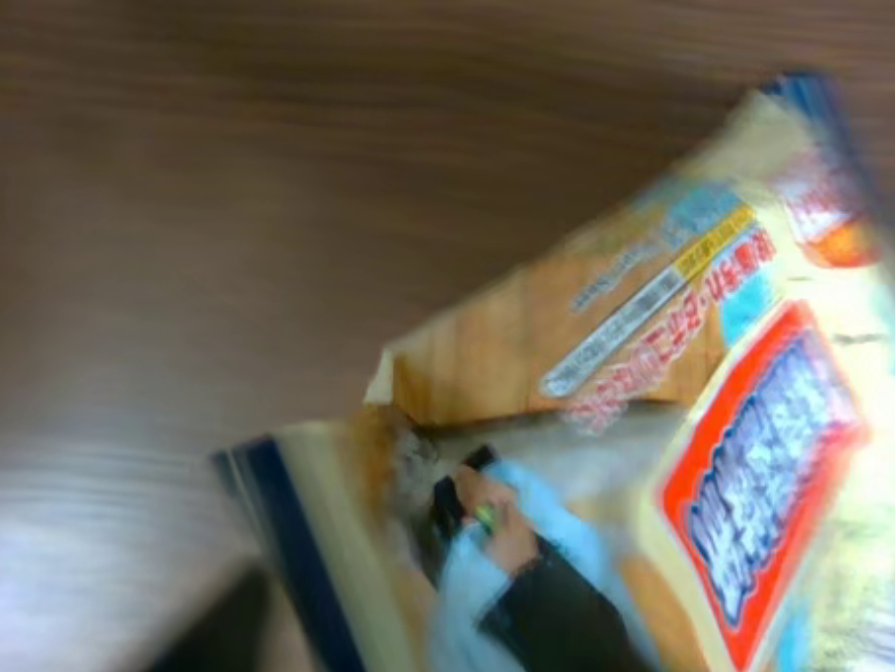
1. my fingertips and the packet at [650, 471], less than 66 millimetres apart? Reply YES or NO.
NO
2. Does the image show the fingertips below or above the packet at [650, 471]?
below
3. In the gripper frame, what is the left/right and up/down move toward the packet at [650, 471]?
right by 75 millimetres / down by 42 millimetres
